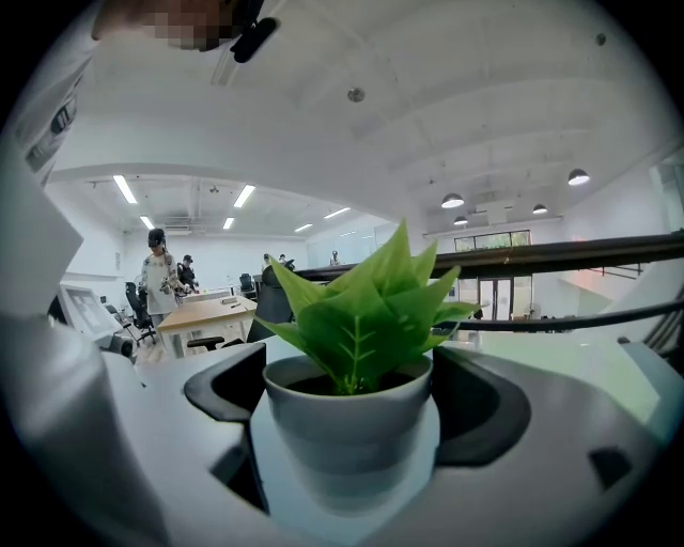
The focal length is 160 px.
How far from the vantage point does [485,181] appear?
3614 millimetres

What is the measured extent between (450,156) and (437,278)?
4436mm

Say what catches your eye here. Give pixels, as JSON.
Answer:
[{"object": "pot", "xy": [350, 422]}]

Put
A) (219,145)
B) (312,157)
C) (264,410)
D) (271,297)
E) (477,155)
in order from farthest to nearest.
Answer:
(477,155), (312,157), (219,145), (271,297), (264,410)

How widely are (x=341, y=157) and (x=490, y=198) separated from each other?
5165mm

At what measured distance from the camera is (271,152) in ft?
5.709

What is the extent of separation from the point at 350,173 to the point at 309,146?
986 millimetres

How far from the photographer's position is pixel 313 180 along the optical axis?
2.306 meters

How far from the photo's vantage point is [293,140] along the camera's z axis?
1928 mm

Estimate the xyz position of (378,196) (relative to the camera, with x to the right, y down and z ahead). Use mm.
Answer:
(768, -1786, 3634)

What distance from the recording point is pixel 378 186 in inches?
142.40

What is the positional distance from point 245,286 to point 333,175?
5.580m

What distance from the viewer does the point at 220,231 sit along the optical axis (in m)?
5.257

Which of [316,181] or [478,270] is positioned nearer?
[478,270]

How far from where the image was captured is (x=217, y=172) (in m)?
1.326

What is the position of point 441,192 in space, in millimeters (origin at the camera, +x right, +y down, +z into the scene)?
(3193, -2607, 4660)

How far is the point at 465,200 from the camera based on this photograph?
182.53 inches

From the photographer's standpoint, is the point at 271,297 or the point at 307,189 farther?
the point at 307,189
